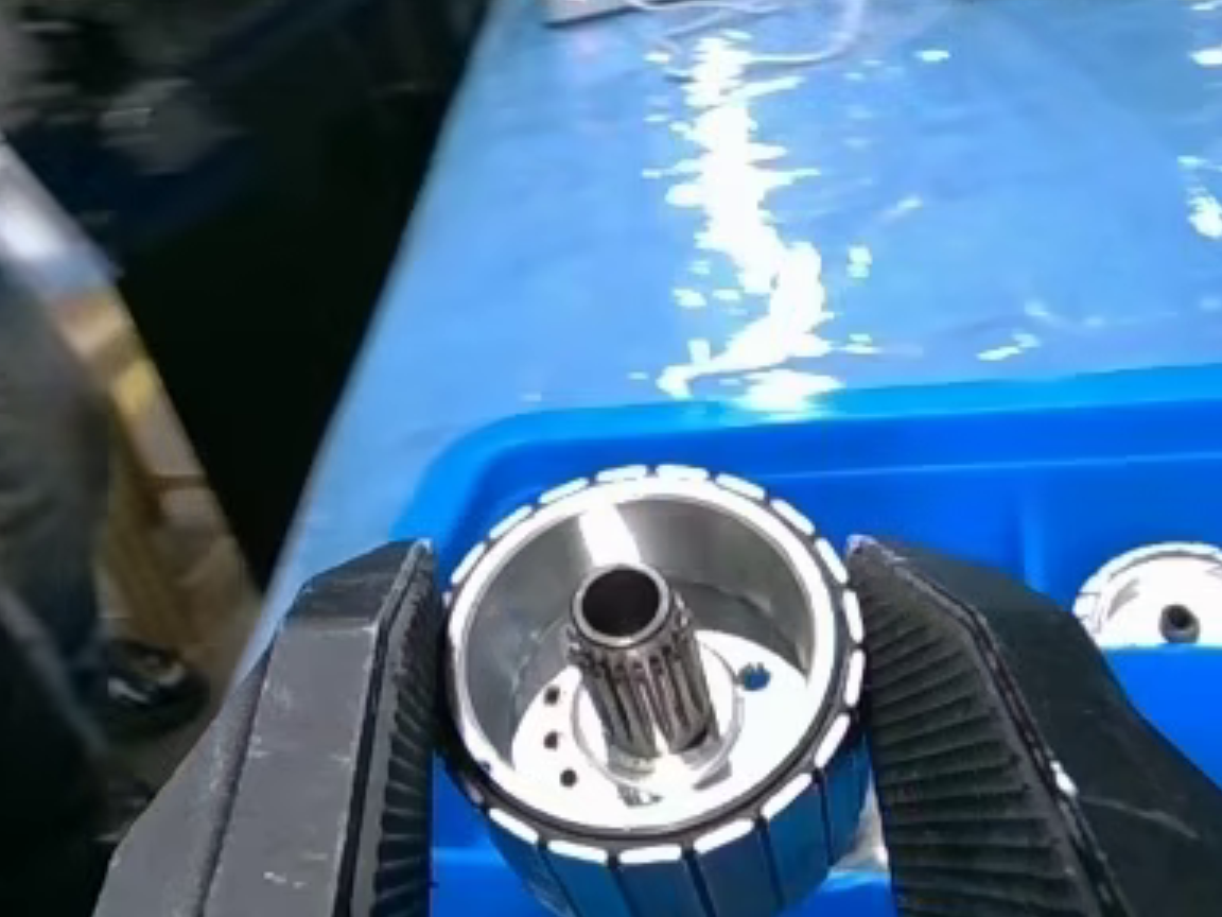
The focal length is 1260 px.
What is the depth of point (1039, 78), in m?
0.513
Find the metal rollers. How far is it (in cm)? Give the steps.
Pixel: (660, 714)
Opposite edges: (453, 705), (857, 705)
Span in pixels = 857 - 453 = 404 px
Physical span: about 2.9 cm
Distance from the camera = focal length * physical span / span in pixels = 1260 * 2.9 / 404 = 9.0 cm
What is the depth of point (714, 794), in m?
0.086
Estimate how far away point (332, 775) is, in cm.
6.9
